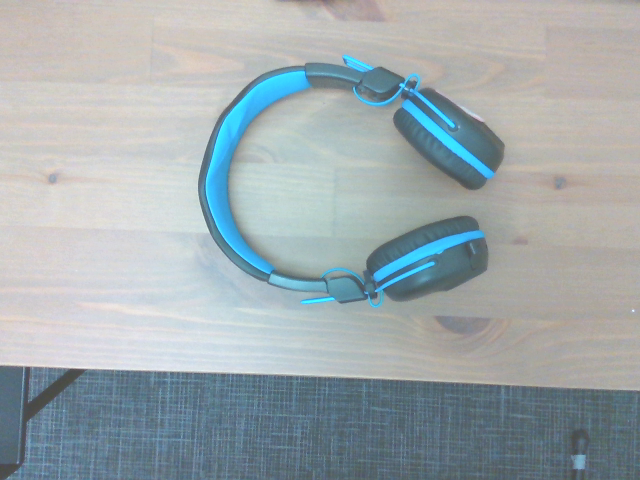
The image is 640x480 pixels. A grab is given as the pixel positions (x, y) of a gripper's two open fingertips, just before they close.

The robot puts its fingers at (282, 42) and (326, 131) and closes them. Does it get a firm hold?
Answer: Yes

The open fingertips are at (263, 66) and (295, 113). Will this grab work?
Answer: Yes

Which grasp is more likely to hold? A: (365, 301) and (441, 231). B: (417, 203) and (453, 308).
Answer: B

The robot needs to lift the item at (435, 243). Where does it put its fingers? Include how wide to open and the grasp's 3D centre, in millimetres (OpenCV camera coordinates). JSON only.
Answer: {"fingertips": [[388, 216], [418, 316]], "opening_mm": 59, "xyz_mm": [47, 18, 343]}

